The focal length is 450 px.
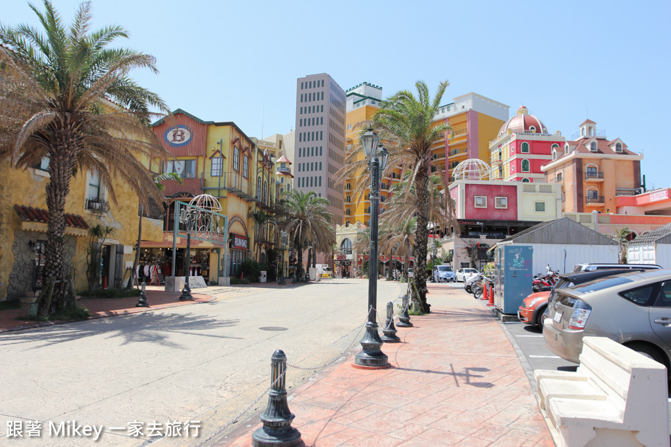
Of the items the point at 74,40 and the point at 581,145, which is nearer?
the point at 74,40

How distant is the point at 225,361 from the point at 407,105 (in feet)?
38.0

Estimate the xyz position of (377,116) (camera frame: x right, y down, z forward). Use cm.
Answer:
(154, -395, 1664)

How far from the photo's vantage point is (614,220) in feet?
175

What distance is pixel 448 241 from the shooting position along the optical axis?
56.2m

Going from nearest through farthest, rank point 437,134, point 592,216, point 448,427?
point 448,427, point 437,134, point 592,216

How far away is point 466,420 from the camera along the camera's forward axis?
15.8 ft

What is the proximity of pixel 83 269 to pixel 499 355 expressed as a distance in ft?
58.1

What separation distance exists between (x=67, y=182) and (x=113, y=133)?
7.79 metres

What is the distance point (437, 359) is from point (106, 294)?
54.3 ft

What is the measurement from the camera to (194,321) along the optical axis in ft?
42.0

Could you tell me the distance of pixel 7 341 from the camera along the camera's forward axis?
356 inches

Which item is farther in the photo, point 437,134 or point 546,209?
point 546,209

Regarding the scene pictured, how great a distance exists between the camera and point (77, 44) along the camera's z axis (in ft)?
42.8

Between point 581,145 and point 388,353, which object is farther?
point 581,145

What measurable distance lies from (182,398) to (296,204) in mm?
36939

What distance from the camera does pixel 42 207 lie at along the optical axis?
663 inches

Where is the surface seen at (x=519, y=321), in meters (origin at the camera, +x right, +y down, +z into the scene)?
(5.40, 2.86, 13.17)

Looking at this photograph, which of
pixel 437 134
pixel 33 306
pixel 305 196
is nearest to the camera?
pixel 33 306

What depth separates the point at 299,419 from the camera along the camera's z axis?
16.1 feet

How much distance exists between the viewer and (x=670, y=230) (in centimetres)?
2328

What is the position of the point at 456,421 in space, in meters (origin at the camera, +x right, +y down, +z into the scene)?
(1.29, 2.11, 4.79)

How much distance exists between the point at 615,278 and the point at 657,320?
0.74 metres
